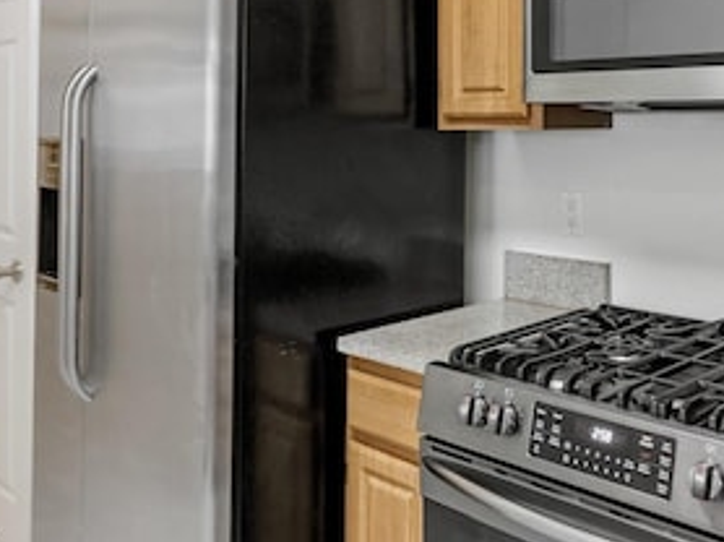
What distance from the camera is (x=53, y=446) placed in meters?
2.50

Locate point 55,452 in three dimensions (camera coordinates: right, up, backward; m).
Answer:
(-0.80, -0.46, -2.49)

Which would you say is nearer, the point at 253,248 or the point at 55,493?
the point at 253,248

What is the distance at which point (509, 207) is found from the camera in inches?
99.3

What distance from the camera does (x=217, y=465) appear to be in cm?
200

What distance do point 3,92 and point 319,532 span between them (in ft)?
5.50

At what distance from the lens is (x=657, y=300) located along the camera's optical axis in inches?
88.7

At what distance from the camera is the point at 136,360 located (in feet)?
7.05

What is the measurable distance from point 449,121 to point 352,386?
68 centimetres

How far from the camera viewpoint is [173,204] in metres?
2.00

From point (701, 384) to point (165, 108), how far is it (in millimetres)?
1231

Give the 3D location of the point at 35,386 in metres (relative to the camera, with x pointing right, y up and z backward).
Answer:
(-0.88, -0.30, -2.55)

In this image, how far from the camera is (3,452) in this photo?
2.99m

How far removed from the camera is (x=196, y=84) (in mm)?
1903

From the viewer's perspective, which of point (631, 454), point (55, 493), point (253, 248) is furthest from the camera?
point (55, 493)

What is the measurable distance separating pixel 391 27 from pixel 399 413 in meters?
0.92

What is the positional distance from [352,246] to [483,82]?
50 centimetres

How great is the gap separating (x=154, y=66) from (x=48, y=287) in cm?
74

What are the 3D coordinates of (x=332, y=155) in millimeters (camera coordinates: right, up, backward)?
(-69, 274, -2096)

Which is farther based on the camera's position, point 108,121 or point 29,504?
point 29,504

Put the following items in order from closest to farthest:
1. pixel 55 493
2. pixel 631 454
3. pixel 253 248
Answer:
pixel 631 454, pixel 253 248, pixel 55 493

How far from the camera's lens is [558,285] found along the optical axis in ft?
7.89

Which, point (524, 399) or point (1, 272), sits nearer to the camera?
point (524, 399)
